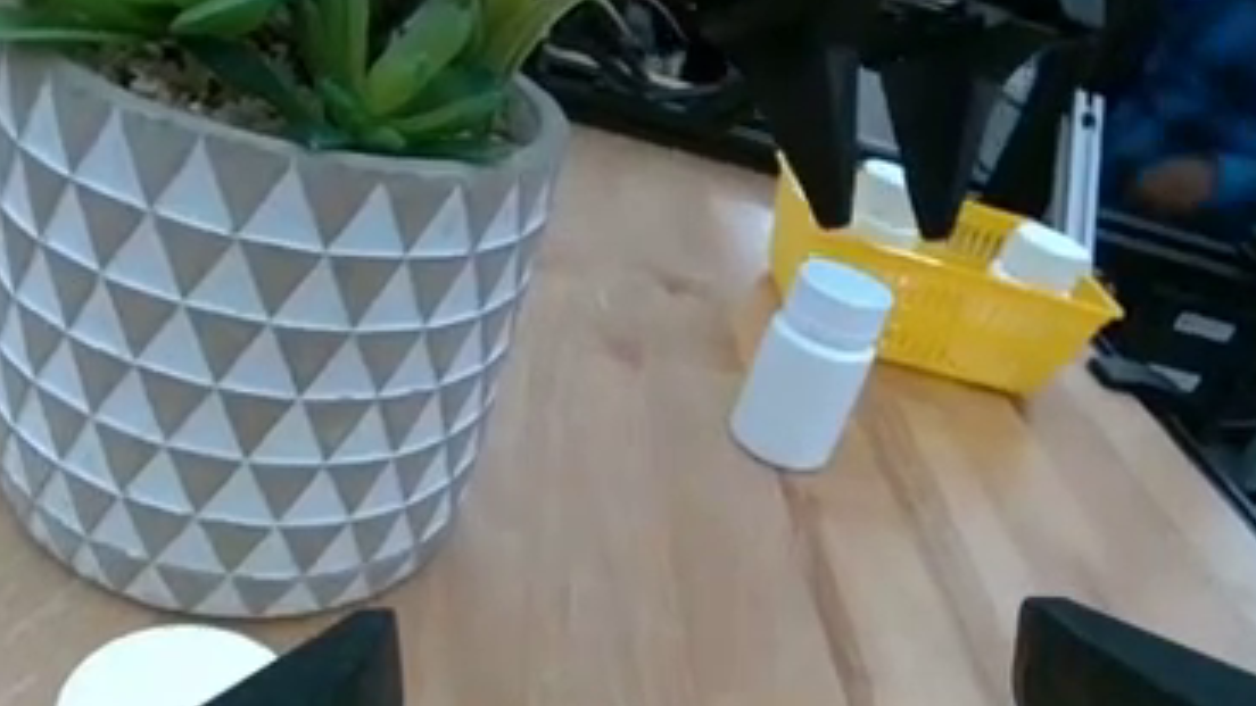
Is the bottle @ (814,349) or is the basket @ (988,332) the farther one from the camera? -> the basket
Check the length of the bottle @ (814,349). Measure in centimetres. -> approximately 7.6 centimetres
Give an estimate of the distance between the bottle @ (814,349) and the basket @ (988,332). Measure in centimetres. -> approximately 15.5 centimetres
